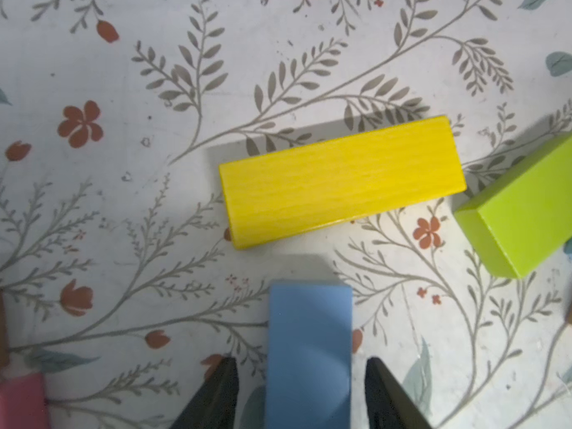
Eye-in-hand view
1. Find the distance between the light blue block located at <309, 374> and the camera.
About 3.6 inches.
